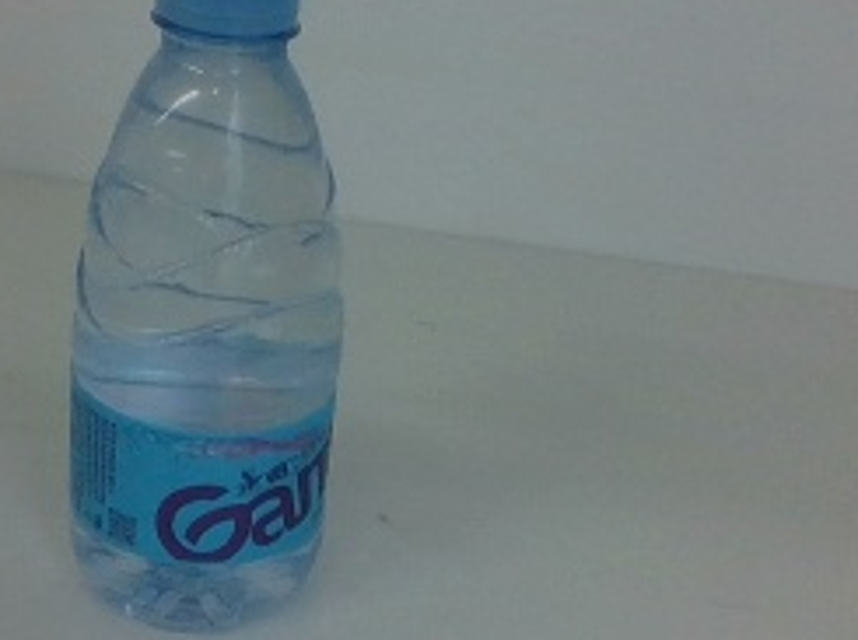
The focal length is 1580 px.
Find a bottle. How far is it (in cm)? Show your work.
Location: (208, 309)
Opposite edges: (77, 277), (336, 292)
Apparent size = √((336 - 77)² + (292 - 277)²) = 259 px
Actual size ≈ 6.2 cm
Depth = focal length · actual size / apparent size = 1580 · 6.2 / 259 = 37.8 cm
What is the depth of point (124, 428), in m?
0.380
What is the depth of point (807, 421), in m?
0.562
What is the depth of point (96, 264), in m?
0.374
